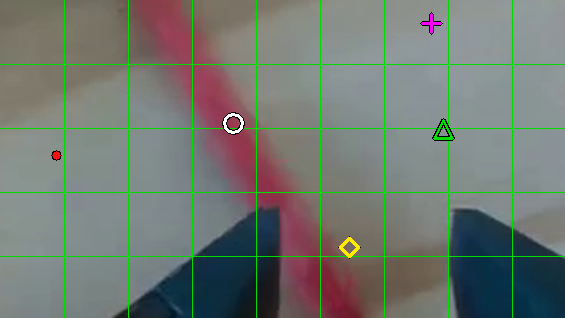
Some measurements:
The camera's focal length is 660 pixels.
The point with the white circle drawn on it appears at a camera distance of 131 millimetres.
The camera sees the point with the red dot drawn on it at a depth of 132 millimetres.
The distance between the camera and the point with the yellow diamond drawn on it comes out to 128 millimetres.
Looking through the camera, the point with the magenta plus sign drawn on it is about 132 millimetres away.
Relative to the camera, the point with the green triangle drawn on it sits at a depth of 130 millimetres.
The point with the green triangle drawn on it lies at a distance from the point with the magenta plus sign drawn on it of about 22 millimetres.
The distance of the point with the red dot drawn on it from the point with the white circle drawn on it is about 35 millimetres.
